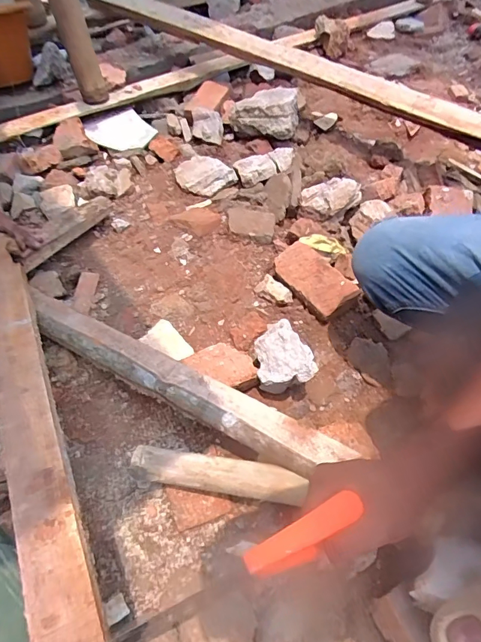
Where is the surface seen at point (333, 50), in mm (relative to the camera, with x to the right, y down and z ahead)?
(274, -800, 1254)

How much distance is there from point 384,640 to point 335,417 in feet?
0.93

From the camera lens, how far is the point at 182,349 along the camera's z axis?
0.74 meters

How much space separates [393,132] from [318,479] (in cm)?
99.6

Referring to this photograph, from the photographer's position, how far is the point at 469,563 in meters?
0.50

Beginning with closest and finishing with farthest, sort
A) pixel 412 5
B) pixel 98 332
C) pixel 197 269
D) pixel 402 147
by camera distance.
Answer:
pixel 98 332 < pixel 197 269 < pixel 402 147 < pixel 412 5

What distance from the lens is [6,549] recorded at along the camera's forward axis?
1.475 feet

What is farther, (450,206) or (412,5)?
(412,5)

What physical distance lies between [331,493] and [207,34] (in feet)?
3.81

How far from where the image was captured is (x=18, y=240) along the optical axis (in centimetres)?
70.0

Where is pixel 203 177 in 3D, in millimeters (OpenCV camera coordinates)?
(-83, -323, 954)

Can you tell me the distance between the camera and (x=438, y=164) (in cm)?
97.2

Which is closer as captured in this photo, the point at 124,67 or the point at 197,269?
the point at 197,269

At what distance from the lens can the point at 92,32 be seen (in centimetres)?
121.5

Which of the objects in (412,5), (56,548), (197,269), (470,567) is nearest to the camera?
(56,548)

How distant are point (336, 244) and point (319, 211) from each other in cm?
7.6

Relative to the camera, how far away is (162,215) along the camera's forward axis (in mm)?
894

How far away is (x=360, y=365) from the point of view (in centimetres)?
71.6

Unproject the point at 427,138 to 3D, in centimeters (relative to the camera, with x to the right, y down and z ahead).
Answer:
(46.1, -44.8, 104.4)

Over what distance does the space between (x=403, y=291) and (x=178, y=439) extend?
0.40m

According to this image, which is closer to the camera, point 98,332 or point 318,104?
point 98,332

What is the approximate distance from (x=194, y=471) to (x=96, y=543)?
16.7 centimetres

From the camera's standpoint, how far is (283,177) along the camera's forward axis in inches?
37.41
